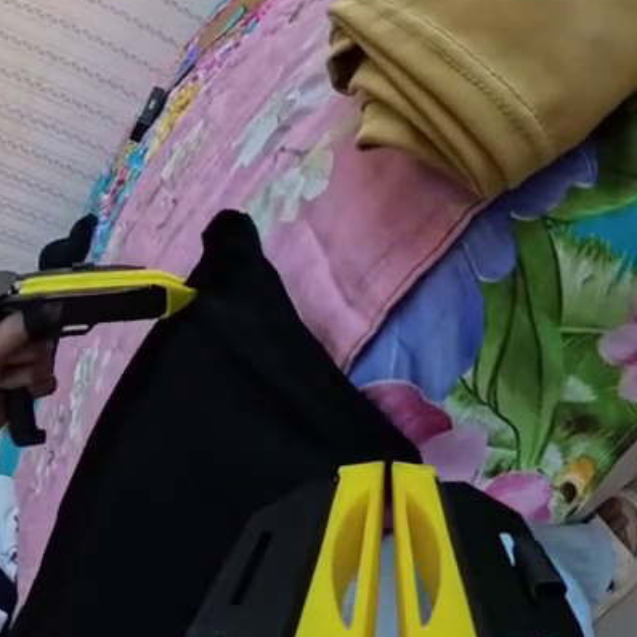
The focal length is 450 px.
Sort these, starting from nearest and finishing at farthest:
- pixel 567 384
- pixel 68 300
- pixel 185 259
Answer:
pixel 567 384 < pixel 68 300 < pixel 185 259

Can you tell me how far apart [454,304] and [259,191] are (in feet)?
0.744

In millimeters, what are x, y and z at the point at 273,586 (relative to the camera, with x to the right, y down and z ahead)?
(-10, 48, 72)

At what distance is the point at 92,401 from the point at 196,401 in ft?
1.063

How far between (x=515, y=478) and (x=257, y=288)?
195mm

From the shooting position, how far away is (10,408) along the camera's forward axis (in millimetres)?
300

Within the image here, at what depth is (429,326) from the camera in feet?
0.676

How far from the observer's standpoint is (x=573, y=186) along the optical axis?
17.7 cm

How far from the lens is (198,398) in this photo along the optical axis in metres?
0.317

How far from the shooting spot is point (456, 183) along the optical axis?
20.4 centimetres

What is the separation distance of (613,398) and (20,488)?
1.278 m

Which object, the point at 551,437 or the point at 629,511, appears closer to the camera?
the point at 551,437

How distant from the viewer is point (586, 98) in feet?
0.482

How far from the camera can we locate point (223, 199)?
439mm

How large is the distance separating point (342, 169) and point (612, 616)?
69.1cm

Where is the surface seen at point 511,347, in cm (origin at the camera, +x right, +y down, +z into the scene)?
(8.7, 1.0, 19.4)

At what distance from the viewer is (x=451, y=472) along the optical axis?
0.207 meters

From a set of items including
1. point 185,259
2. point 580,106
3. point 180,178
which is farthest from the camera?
point 180,178

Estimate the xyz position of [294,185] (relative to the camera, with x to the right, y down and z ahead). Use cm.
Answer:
(-1.8, -9.6, 32.6)

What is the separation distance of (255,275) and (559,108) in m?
0.205

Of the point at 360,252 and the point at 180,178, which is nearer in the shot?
the point at 360,252

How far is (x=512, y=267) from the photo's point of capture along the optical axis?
189 millimetres
